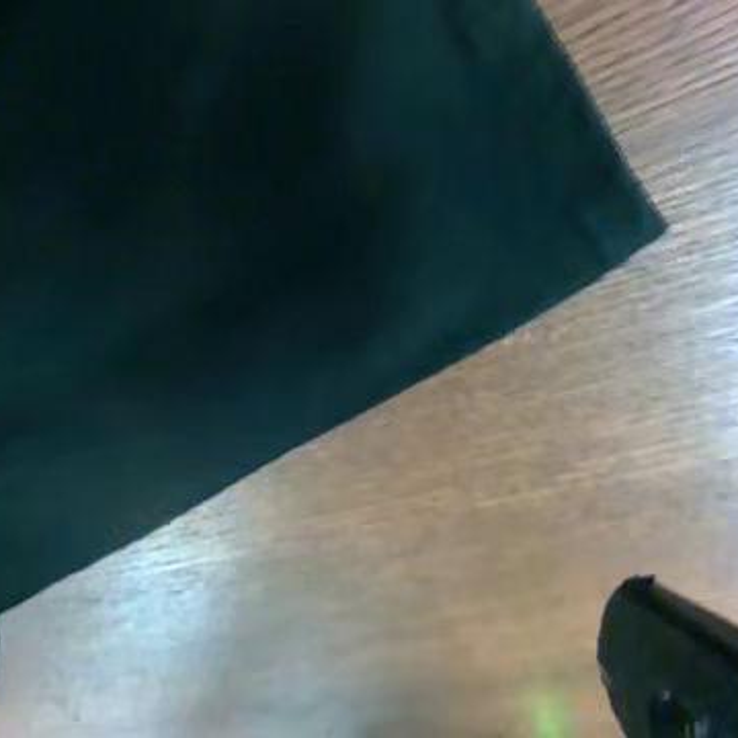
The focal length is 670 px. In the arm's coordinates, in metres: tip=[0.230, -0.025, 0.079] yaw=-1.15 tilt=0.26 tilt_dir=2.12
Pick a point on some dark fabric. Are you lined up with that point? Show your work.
Dark fabric: at (144, 224)
Where the gripper would land: (385, 352)
Offset right in the image ≈ -0.063 m
Offset up in the image ≈ 0.030 m
Image right, in the arm's axes = (cos(yaw), sin(yaw)) = (cos(-1.15), sin(-1.15)) = (0.408, -0.913)
Image up, in the arm's axes = (-sin(yaw), cos(yaw)) = (0.913, 0.408)
Move = offset right × image right + offset up × image up = -0.063 × (0.408, -0.913) + 0.030 × (0.913, 0.408) = (0.002, 0.070) m
Target = tip + move = (0.230, -0.025) + (0.002, 0.070) = (0.232, 0.045) m
Length of the move = √(0.002² + 0.070²) = 0.070 m
Lined up (within 0.02 m)? 0.070 ≥ 0.02, so no
